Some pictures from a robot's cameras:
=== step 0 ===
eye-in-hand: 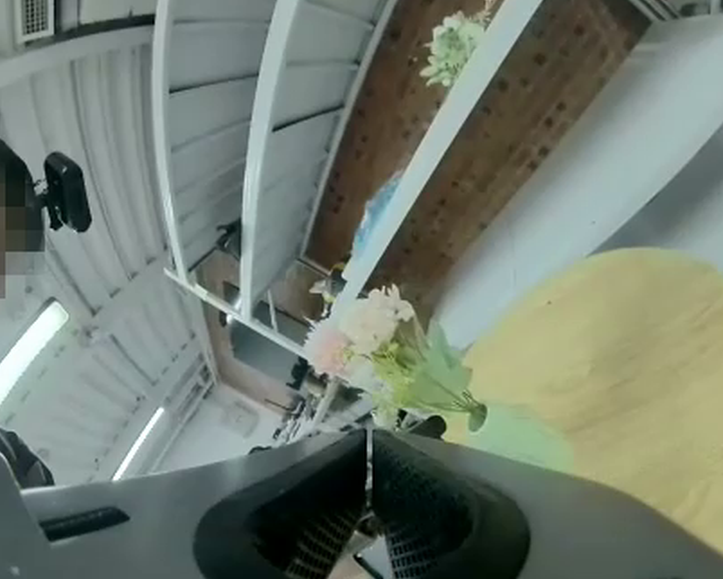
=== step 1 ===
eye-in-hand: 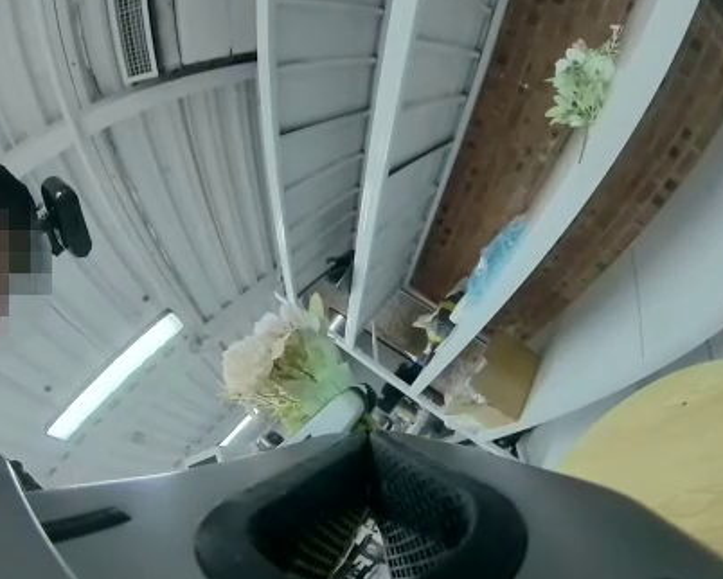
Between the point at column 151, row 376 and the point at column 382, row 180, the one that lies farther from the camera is the point at column 151, row 376.
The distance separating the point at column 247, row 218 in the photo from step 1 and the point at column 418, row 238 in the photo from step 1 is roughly 161 centimetres.
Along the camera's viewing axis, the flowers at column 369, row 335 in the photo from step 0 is 21 centimetres out.
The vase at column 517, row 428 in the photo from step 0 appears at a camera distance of 21 centimetres.
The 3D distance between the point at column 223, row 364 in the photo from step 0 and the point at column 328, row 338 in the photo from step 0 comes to 504 centimetres.
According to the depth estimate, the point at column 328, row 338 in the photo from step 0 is 25 centimetres from the camera.
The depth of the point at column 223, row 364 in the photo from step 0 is 448 centimetres.
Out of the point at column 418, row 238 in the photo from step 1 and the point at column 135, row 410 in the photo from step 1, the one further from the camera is the point at column 135, row 410 in the photo from step 1.
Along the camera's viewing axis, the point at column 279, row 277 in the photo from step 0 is 169 centimetres out.
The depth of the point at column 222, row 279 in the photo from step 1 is 246 centimetres.
